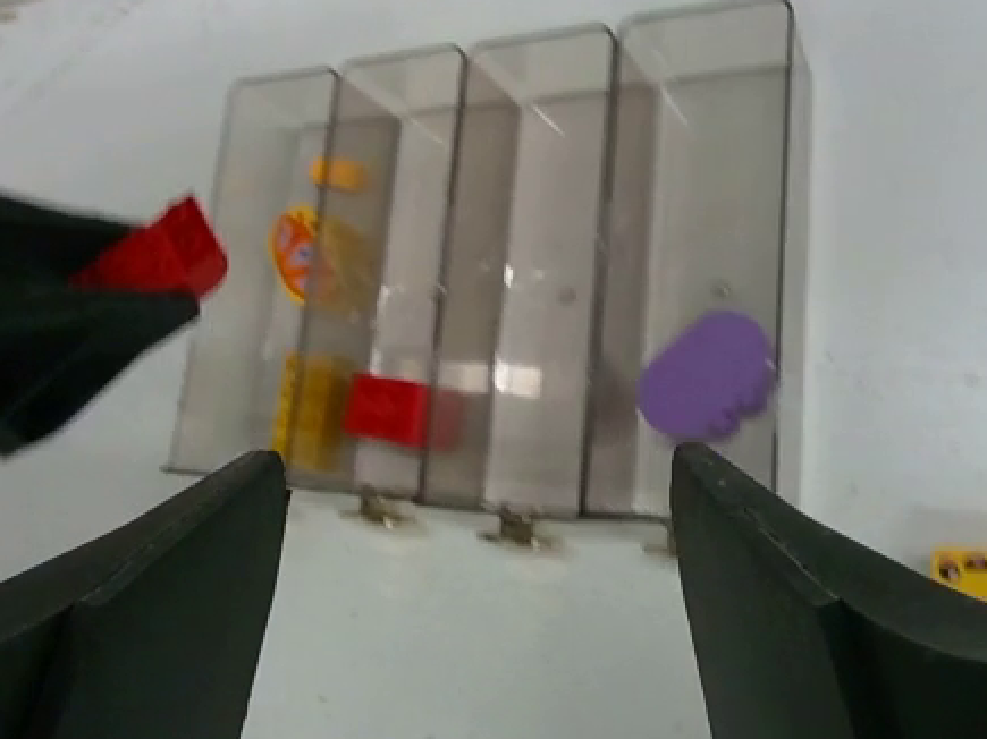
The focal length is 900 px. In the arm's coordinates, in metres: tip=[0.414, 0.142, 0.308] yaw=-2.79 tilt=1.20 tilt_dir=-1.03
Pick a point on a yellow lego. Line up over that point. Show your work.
Yellow lego: at (985, 574)
Spot straight below the gripper: (785, 548)
Gap right in the picture ≈ 0.076 m
Gap up in the picture ≈ -0.014 m
Picture right, in the arm's axes = (cos(yaw), sin(yaw)) = (cos(-2.79), sin(-2.79)) = (-0.939, -0.344)
Picture up, in the arm's axes = (-sin(yaw), cos(yaw)) = (0.344, -0.939)
Move = gap right × picture right + gap up × picture up = 0.076 × (-0.939, -0.344) + (-0.014) × (0.344, -0.939) = (-0.076, -0.013) m
New position = tip + move = (0.414, 0.142) + (-0.076, -0.013) = (0.338, 0.129) m
Length of the move = √((-0.076)² + (-0.013)²) = 0.077 m
Lined up before the move (within 0.02 m)? 0.077 ≥ 0.02, so no
